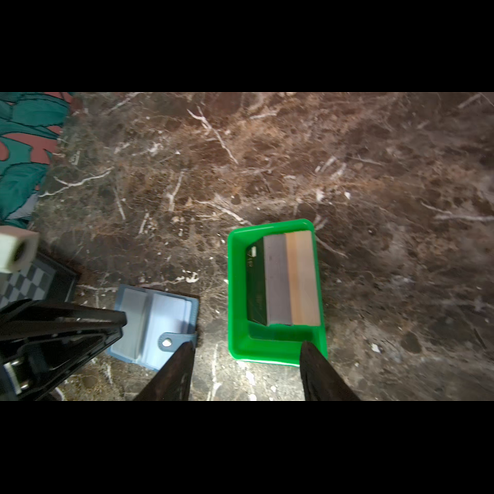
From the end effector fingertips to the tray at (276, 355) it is 0.093 m.
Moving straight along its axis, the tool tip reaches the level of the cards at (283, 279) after 0.082 m.
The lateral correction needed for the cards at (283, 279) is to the right.
